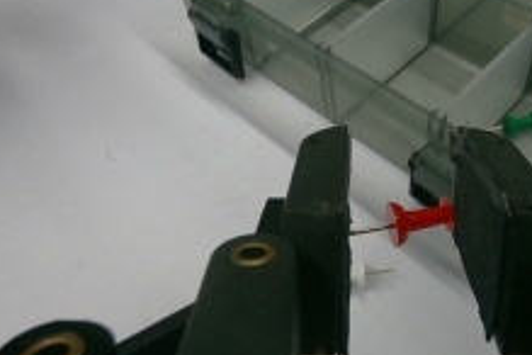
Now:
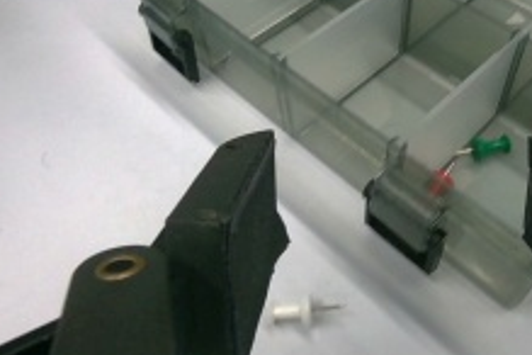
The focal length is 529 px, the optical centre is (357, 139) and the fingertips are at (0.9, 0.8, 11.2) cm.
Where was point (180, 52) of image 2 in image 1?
[228, 50]
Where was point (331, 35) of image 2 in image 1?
[368, 26]
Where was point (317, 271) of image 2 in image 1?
[367, 239]
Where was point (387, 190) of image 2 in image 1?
[431, 160]
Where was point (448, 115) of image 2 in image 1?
[477, 97]
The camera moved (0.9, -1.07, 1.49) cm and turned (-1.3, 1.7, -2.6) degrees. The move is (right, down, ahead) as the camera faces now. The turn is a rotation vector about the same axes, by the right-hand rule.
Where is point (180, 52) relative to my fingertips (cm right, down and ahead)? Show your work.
In image 1: (228, 50)
Lens distortion: small
Without the rotation = (228, 50) rotated by (1.3, -1.7, 2.6) degrees = (215, 31)
Parallax in x = 215 − 180 = 35 px
Pixels from centre = 215 − 357 = -142 px
Depth = (focal length × move right − pixels from centre × move ahead) ÷ parallax = (529 × 0.9 − (-142) × 1.49) ÷ 35 = (476.1 − (-211.58)) ÷ 35 = 687.68 ÷ 35 = 19.6 cm
Right of the camera = (x − centre x) × depth ÷ focal length = (180 − 357) × 19.6 ÷ 529 = -6.6 cm
Down from the camera = (y − centre y) × depth ÷ focal length = (52 − 139) × 19.6 ÷ 529 = -3.2 cm
From the fingertips = (right, down, depth) − fingertips = (-6.6, -3.2, 19.6) − (0.9, 0.8, 11.2) = (-7.5, -4.0, 8.4) cm
Between the fingers? no
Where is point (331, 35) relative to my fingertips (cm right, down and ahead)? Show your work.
In image 1: (368, 26)
Lens distortion: small
Without the rotation = (368, 26) rotated by (1.3, -1.7, 2.6) degrees = (358, 14)
Parallax in x = 358 − 331 = 27 px
Pixels from centre = 358 − 357 = 1 px
Depth = (focal length × move right − pixels from centre × move ahead) ÷ parallax = (529 × 0.9 − 1 × 1.49) ÷ 27 = (476.1 − 1.49) ÷ 27 = 474.61 ÷ 27 = 17.6 cm
Right of the camera = (x − centre x) × depth ÷ focal length = (331 − 357) × 17.6 ÷ 529 = -0.9 cm
Down from the camera = (y − centre y) × depth ÷ focal length = (35 − 139) × 17.6 ÷ 529 = -3.5 cm
From the fingertips = (right, down, depth) − fingertips = (-0.9, -3.5, 17.6) − (0.9, 0.8, 11.2) = (-1.8, -4.3, 6.4) cm
Between the fingers? no
